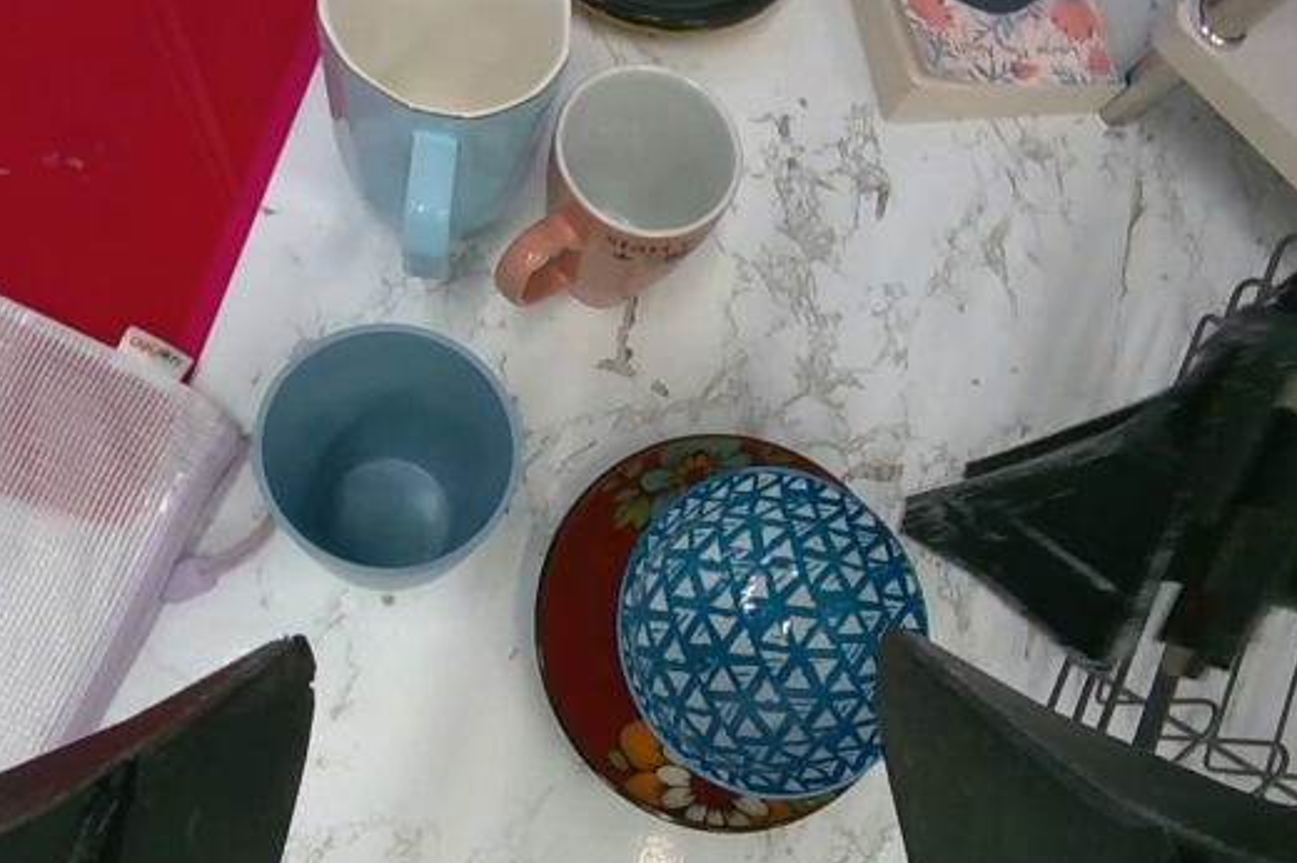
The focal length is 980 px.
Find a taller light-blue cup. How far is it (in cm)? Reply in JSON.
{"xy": [447, 51], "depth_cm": 34.6}
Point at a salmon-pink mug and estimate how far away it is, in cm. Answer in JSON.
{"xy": [639, 175], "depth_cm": 37.5}
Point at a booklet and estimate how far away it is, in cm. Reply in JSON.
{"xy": [988, 13], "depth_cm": 47.1}
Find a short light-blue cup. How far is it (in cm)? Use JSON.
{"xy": [392, 455], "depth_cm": 38.8}
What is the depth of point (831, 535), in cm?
36.2
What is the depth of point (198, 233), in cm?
39.4
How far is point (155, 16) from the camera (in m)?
0.406
